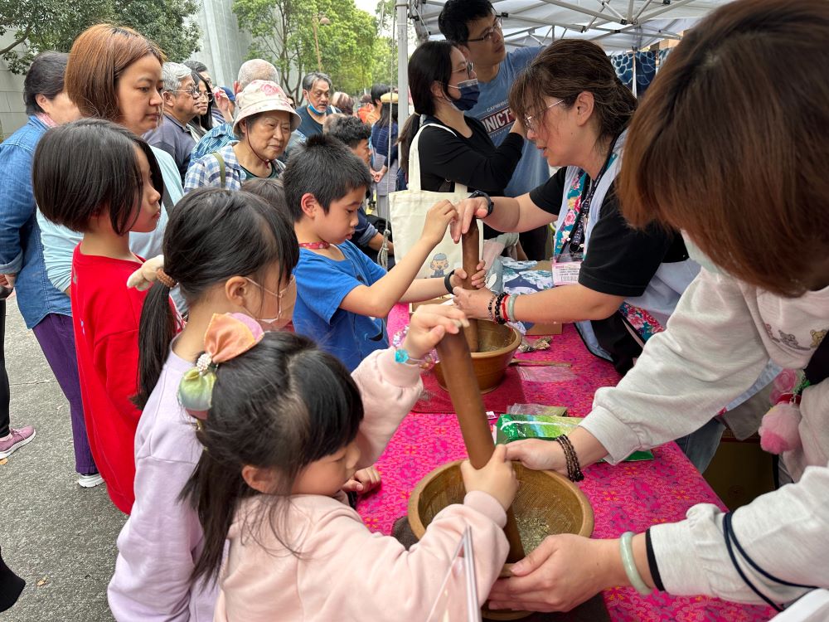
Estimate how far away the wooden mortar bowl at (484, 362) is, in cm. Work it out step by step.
Endpoints: (507, 325), (445, 389)
Real span ≈ 28.4 cm
Apparent span = √((507 − 445)² + (389 − 325)²) = 89 px
Focal length ≈ 560 px
Depth = focal length × real span ÷ apparent span = 560 × 28.4 ÷ 89 = 178.7 cm
